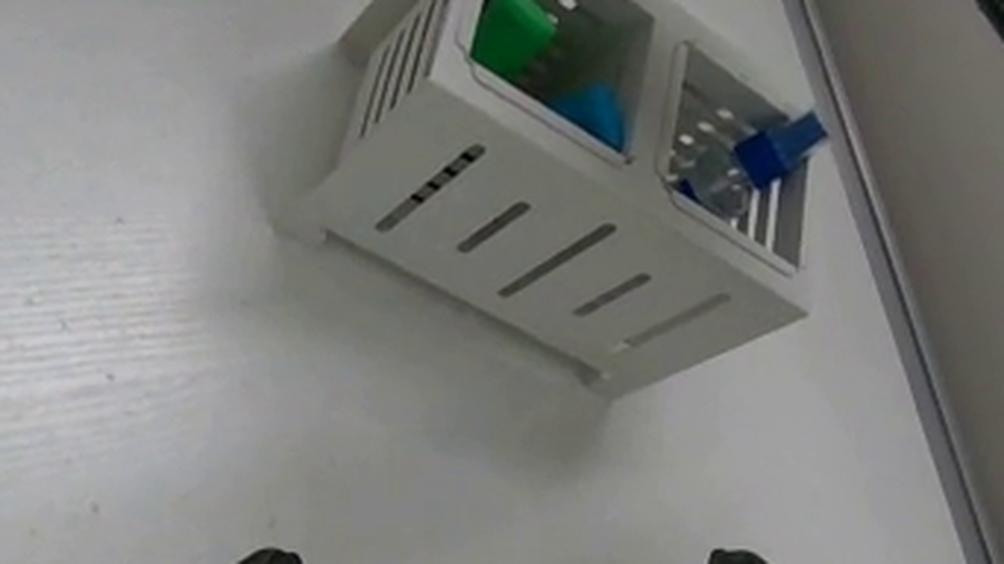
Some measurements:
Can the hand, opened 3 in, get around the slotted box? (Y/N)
N
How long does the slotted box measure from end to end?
close to 8.9 in
